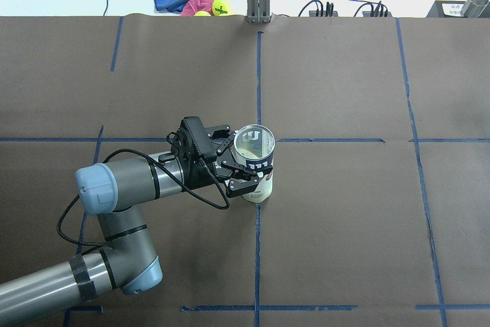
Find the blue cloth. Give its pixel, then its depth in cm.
(175, 5), 117.5 cm
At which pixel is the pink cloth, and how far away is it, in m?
(191, 7), 1.160 m
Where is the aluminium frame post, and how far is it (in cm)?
(258, 11), 99.0 cm
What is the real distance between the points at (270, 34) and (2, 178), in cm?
78.7
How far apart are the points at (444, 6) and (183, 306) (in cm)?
115.3
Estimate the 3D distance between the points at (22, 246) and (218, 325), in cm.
47.7
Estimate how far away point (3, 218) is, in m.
0.820
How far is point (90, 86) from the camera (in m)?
0.945
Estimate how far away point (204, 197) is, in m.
0.847
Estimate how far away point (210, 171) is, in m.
0.611
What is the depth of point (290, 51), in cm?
99.9
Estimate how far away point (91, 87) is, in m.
0.945
